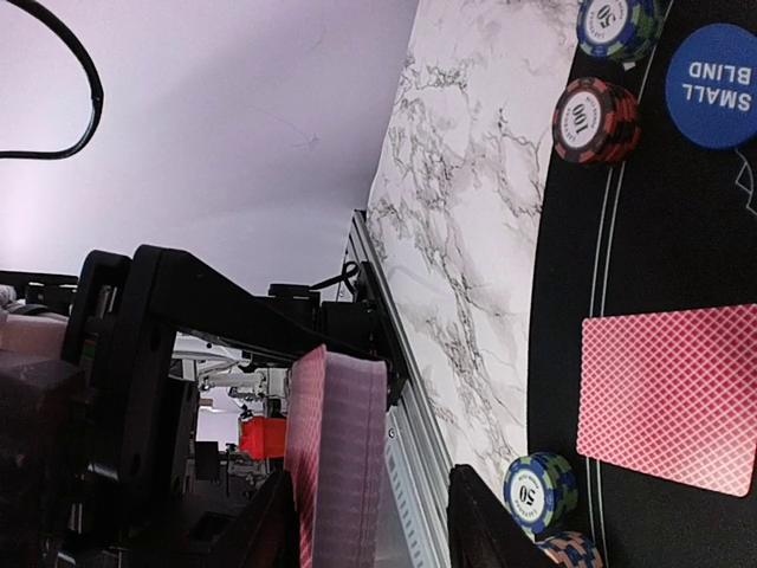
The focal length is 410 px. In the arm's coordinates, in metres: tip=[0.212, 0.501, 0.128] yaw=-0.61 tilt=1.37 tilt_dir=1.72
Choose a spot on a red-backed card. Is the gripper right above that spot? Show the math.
Red-backed card: pixel (668, 379)
Where the gripper would land: (648, 439)
Gap right in the image ≈ 0.013 m
Gap up in the image ≈ 0.022 m
Image right, in the arm's axes = (cos(yaw), sin(yaw)) = (cos(-0.61), sin(-0.61)) = (0.820, -0.573)
Image up, in the arm's axes = (-sin(yaw), cos(yaw)) = (0.573, 0.820)
Move = gap right * image right + gap up * image up = 0.013 * (0.820, -0.573) + 0.022 * (0.573, 0.820) = (0.023, 0.011) m
New position = tip + move = (0.212, 0.501) + (0.023, 0.011) = (0.235, 0.512) m
Distance to move = sqrt(0.023^2 + 0.011^2) = 0.025 m
Lined up (within 0.02 m)? 0.025 >= 0.02, so no
